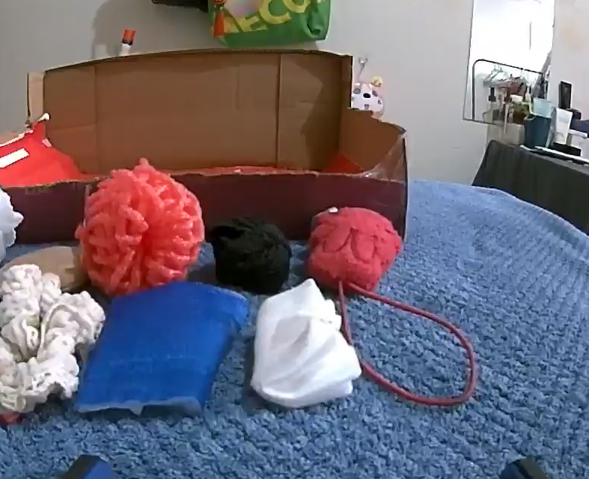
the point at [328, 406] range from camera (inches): 5.1
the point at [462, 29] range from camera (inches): 51.0
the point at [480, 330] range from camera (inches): 7.1
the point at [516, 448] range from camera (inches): 4.4
